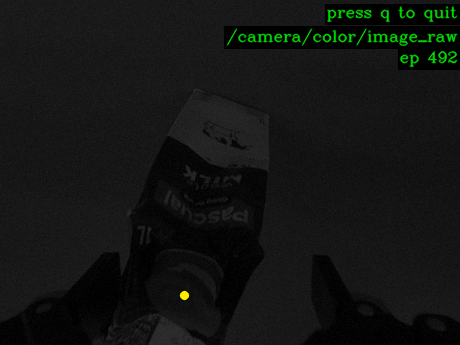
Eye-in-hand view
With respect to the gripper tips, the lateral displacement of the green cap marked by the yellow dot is 12 mm left.
